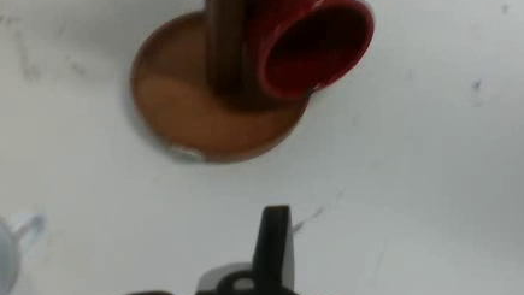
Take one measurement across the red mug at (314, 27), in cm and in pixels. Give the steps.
Actual size ≈ 9.6 cm
Endpoints: (247, 23), (373, 32)
Apparent size = √((373 - 247)² + (32 - 23)²) = 126 px
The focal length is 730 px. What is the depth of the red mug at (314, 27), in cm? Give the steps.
Distance from the camera = focal length × actual size / apparent size = 730 × 9.6 / 126 = 55.6 cm
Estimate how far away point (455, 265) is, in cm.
56.3
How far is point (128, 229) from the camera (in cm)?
53.7
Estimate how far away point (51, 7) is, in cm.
62.6
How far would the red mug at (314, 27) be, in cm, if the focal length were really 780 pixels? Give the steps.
Distance from the camera = focal length × actual size / apparent size = 780 × 9.6 / 126 = 59.4 cm
